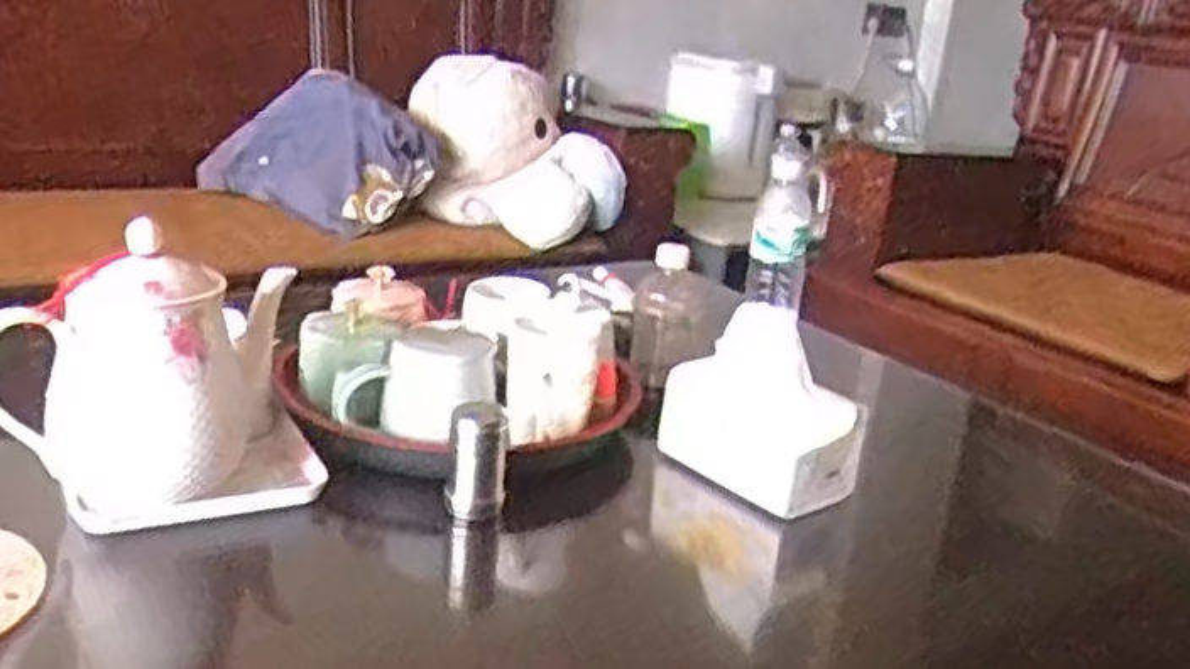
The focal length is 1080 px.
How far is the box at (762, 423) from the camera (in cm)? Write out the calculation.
Edges: (668, 374), (857, 475)
Physical span ≈ 17.7 cm
Apparent span = √((857 − 668)² + (475 − 374)²) = 214 px
Depth = focal length × physical span / apparent span = 1080 × 17.7 / 214 = 89.3 cm
